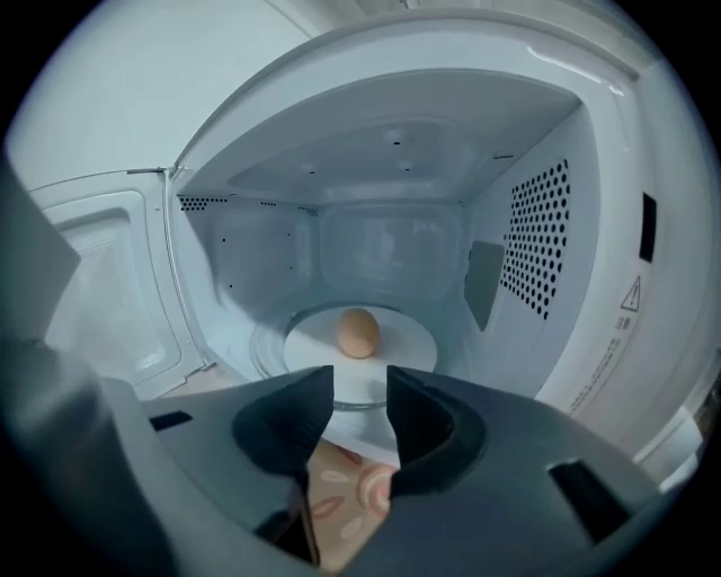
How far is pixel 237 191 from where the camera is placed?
16.7 centimetres

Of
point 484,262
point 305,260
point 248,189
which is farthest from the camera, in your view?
point 305,260

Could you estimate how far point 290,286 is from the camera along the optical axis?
0.322m

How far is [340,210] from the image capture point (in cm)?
34.3

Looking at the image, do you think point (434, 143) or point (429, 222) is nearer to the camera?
point (434, 143)

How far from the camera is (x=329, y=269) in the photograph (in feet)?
1.296

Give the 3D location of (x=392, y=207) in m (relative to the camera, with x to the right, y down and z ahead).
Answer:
(0.061, -0.147, 0.301)

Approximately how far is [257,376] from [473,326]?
0.230 m

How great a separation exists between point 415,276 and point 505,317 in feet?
0.787

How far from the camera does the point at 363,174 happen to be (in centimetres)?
19.4

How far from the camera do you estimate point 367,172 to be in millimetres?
191

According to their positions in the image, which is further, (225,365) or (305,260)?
(305,260)

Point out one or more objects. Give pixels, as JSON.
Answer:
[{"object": "food", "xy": [357, 331]}, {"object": "plate", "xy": [416, 342]}]

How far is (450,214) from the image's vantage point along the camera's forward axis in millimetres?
266

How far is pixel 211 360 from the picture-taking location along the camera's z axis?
0.167 m

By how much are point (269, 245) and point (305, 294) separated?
0.117 meters

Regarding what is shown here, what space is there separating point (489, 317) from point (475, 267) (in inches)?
3.08

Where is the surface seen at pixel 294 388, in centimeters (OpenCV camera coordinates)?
(-3.1, 4.8, 7.0)
